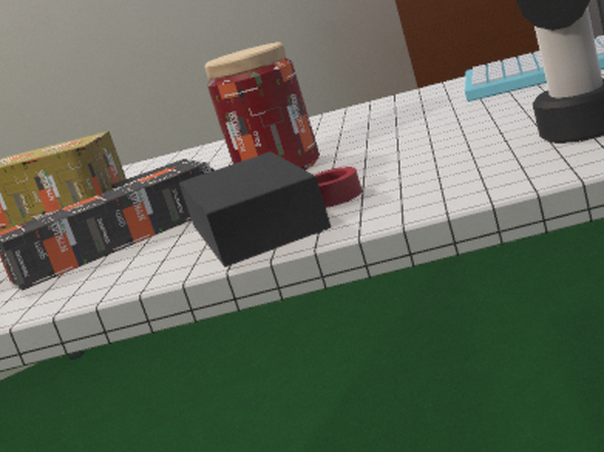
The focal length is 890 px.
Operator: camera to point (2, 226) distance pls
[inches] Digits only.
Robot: 37.2
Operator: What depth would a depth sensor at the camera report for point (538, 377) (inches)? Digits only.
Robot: 86.7
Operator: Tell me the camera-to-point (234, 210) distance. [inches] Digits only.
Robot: 25.3
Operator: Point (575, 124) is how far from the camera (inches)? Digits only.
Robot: 26.9
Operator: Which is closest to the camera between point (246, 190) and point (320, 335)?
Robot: point (246, 190)
